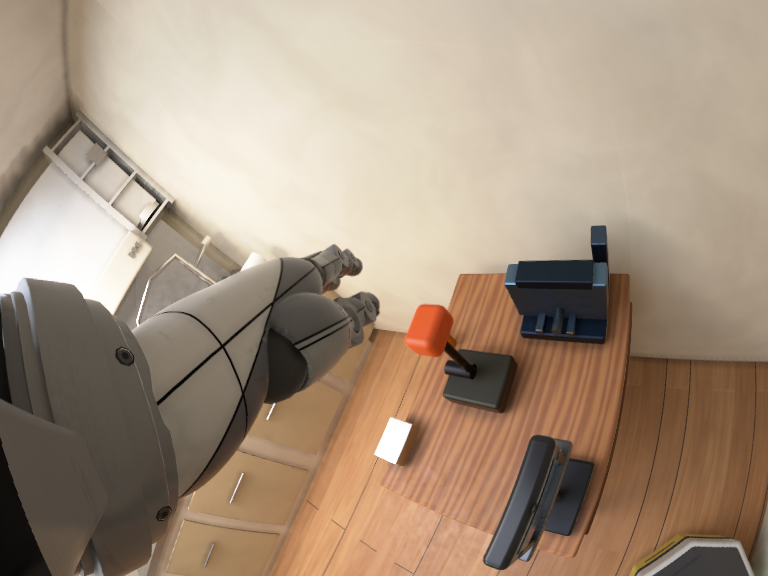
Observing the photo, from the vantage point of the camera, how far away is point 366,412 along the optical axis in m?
1.922

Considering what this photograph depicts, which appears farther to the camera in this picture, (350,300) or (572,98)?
(572,98)

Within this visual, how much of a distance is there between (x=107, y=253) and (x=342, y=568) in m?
2.336

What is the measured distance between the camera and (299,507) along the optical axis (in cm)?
172.6

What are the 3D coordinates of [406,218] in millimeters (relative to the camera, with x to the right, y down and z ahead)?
(76, -234, 1041)

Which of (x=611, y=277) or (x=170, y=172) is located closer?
(x=611, y=277)

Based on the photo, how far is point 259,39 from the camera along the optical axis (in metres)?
0.578

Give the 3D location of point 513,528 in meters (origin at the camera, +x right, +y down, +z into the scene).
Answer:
(0.141, 0.262, 0.253)

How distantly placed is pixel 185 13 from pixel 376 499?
7.421 feet

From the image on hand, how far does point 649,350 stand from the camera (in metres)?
1.054

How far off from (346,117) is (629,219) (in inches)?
31.07

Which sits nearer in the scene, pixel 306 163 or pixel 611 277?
pixel 611 277

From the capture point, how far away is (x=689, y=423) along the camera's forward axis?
0.812 metres

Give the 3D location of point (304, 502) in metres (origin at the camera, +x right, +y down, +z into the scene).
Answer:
(-0.536, 1.446, 1.740)

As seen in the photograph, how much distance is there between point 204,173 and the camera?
1.274 meters

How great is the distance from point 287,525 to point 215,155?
2226 mm

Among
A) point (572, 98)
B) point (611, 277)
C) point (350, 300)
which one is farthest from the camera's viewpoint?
point (611, 277)

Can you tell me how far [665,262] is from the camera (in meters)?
0.659

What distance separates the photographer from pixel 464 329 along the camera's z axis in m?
0.912

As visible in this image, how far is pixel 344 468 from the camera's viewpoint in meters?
1.752

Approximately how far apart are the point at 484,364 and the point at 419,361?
1.212m

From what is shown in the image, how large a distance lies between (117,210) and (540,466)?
2.249m

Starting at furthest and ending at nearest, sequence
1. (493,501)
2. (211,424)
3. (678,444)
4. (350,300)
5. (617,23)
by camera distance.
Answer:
1. (678,444)
2. (493,501)
3. (617,23)
4. (350,300)
5. (211,424)
